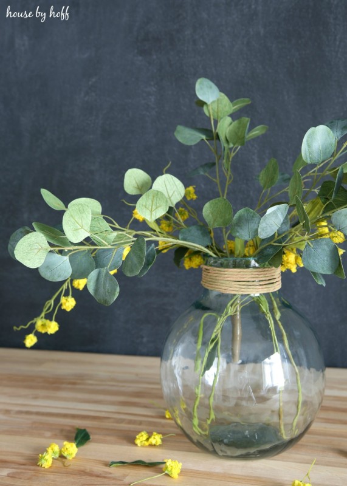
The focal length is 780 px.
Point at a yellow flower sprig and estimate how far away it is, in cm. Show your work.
Position in the image: (150, 438)
Edges: (133, 441), (175, 434)
Size in the image = √((175 − 133)² + (441 − 434)²) = 43 px
Real size ≈ 6.3 cm
Distance = focal length × real size / size in the image = 780 × 6.3 / 43 = 114.3 cm
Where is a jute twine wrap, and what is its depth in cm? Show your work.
Position in the image: (241, 279)
Edges: (202, 279), (280, 280)
Size in the image = √((280 − 202)² + (280 − 279)²) = 78 px
Real size ≈ 10.9 cm
Distance = focal length × real size / size in the image = 780 × 10.9 / 78 = 109.0 cm
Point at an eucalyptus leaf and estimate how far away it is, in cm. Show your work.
Position in the image: (192, 135)
Edges: (174, 134), (213, 135)
Size in the image = √((213 − 174)² + (135 − 134)²) = 39 px
Real size ≈ 5.7 cm
Distance = focal length × real size / size in the image = 780 × 5.7 / 39 = 114.0 cm
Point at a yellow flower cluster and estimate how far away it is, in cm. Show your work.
Position in the image: (56, 453)
Edges: (37, 463), (76, 446)
Size in the image = √((76 − 37)² + (463 − 446)²) = 43 px
Real size ≈ 6.3 cm
Distance = focal length × real size / size in the image = 780 × 6.3 / 43 = 114.3 cm
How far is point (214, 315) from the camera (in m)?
1.095
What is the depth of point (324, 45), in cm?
153.4
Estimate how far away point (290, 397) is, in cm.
108.2
